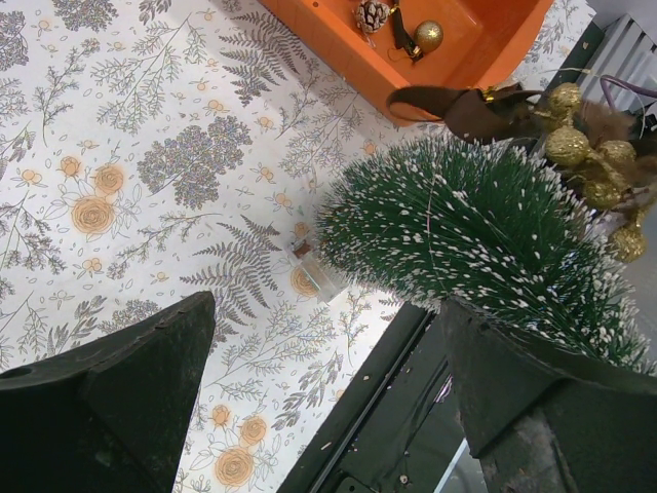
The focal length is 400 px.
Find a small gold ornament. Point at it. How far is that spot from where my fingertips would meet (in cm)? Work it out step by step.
Where the fingertips would meet: pixel (324, 302), depth: about 14.9 cm
Small gold ornament: pixel (429, 35), depth: about 50.5 cm
Ahead = object depth - fingertip depth = 50.5 - 14.9 = 35.6 cm
Right of the fingertips: about 12.9 cm
Down from the fingertips: about -29.3 cm
Distance = sqrt(ahead^2 + right^2 + down^2) = sqrt(35.6^2 + 12.9^2 + (-29.3)^2) = 47.9 cm
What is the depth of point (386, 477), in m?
0.461
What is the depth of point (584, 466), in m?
0.066
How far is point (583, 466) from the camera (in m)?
0.067
